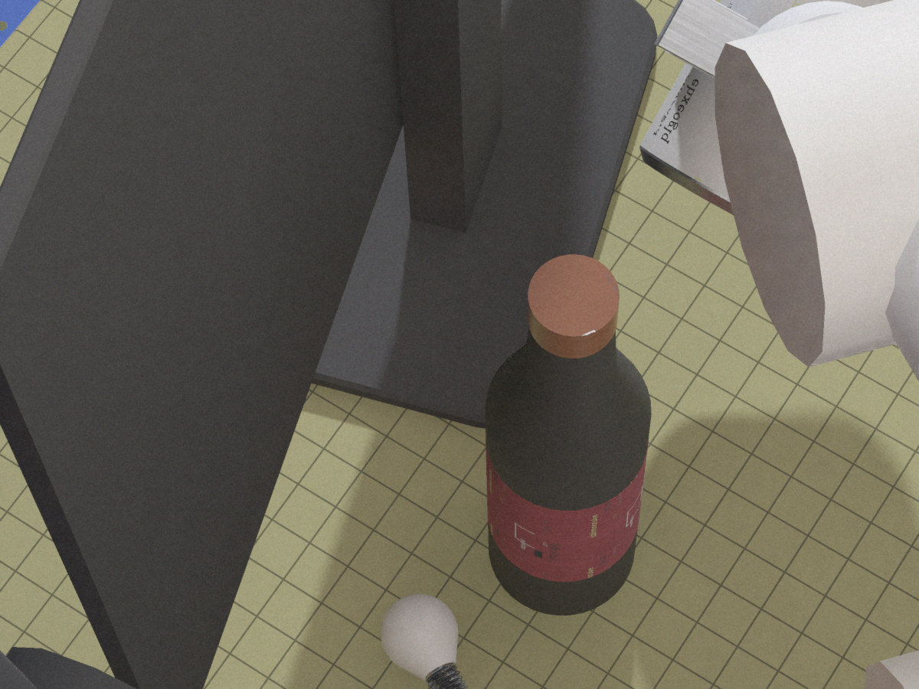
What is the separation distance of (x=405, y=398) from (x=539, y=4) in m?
0.20

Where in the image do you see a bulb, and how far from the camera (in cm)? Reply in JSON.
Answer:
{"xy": [423, 640], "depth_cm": 100.3}

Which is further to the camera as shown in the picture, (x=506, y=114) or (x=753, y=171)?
(x=506, y=114)

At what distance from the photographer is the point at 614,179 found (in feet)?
3.65

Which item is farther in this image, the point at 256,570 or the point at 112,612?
the point at 256,570

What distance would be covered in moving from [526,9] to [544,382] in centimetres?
32.0

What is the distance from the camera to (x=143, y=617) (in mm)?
820

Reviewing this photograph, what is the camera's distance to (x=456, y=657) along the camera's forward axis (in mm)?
1012

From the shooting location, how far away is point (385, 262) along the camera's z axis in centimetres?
109.5

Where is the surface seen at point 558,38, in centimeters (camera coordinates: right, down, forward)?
(4.4, -13.6, 114.1)

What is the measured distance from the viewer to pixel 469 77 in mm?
1003

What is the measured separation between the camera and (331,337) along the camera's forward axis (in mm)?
1080

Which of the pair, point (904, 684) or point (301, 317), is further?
point (301, 317)

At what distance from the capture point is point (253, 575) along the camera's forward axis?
1.05 m

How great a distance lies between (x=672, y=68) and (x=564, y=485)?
0.30m

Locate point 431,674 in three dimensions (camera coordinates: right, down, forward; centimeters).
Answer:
(-1.1, 13.0, 100.5)

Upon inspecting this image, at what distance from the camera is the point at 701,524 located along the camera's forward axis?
1.05 meters

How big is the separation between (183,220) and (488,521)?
0.984 feet
